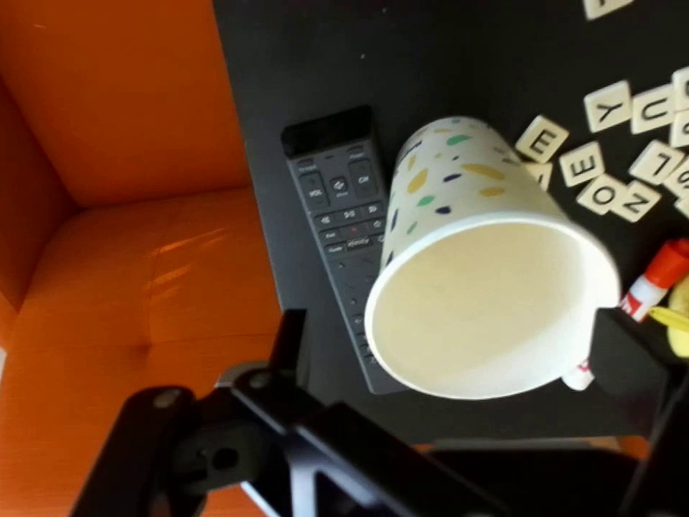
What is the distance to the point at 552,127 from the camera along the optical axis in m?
0.26

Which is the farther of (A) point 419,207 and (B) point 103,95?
(B) point 103,95

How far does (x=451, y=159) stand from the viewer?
210 mm

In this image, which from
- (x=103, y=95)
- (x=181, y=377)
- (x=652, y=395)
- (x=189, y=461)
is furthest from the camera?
(x=103, y=95)

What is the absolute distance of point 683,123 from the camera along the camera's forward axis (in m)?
0.25

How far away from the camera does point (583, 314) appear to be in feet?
0.64

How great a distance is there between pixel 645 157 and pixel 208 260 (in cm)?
55.1

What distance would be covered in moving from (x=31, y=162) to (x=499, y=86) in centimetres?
72.0

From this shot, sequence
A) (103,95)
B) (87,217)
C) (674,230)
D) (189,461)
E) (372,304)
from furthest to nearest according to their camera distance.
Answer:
(87,217)
(103,95)
(674,230)
(372,304)
(189,461)

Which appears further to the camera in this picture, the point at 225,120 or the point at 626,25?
the point at 225,120

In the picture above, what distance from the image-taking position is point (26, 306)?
2.367 feet

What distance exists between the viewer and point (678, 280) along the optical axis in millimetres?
298

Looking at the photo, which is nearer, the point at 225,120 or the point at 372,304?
the point at 372,304

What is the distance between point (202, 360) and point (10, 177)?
0.37 metres

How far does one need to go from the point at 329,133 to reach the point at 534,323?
128 mm

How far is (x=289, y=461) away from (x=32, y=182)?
795 millimetres

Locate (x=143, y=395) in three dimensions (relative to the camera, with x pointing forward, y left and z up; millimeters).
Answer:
(108, 41, -28)

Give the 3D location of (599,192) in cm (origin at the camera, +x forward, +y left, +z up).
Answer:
(27.8, -13.6, 3.5)

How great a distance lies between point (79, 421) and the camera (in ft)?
2.07

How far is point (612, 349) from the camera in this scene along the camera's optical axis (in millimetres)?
146

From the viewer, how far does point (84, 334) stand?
681 millimetres

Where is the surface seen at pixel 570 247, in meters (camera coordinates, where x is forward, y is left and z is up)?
(0.192, -0.083, 0.004)

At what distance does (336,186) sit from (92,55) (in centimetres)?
56.5
